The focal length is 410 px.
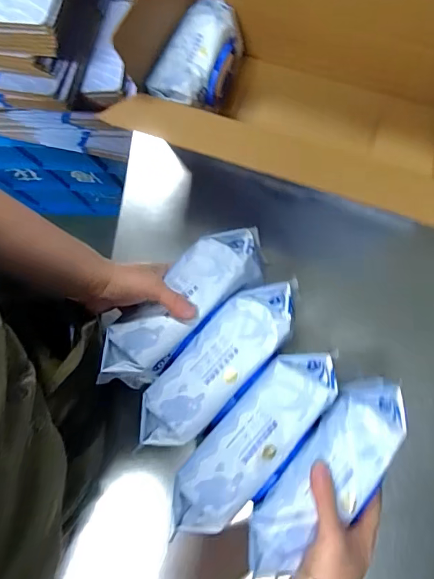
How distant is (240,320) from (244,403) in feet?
0.261

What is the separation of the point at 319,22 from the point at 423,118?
0.221m

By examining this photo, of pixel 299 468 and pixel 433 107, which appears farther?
pixel 433 107

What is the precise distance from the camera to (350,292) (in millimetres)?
971

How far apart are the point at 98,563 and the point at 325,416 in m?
0.905

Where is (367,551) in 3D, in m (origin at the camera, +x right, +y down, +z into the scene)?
(0.147, 0.233, 0.440)

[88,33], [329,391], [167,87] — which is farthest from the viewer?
[88,33]

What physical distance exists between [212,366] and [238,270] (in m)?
0.102

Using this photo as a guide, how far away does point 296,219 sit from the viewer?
71.7cm

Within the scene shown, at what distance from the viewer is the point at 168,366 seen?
470mm

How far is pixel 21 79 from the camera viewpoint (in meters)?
0.617

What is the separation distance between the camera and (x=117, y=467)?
0.579 meters

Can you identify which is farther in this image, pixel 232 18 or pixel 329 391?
pixel 232 18

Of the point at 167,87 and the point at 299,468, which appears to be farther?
the point at 167,87

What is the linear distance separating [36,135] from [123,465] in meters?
0.702

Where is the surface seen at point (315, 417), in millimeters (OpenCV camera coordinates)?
(103, 118, 442)

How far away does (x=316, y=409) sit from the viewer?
44.1 centimetres

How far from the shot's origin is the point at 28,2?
1.681 feet

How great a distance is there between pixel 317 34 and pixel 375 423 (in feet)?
1.753

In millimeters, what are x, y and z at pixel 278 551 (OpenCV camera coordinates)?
(63, 225, 439)

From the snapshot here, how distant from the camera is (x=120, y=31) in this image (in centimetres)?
53.9

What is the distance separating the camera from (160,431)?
0.473m

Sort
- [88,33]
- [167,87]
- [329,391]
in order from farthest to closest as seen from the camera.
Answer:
[88,33]
[167,87]
[329,391]
